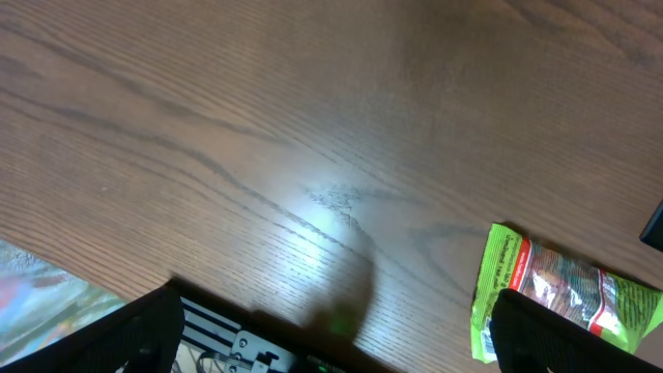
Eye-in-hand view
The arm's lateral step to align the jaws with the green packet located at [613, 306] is 10 inches right.
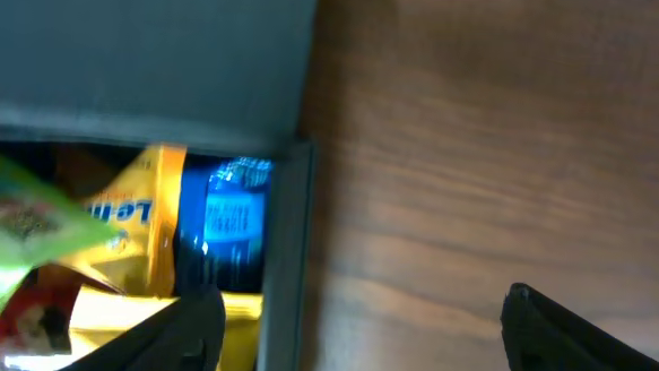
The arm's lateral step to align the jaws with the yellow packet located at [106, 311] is 3 inches left.
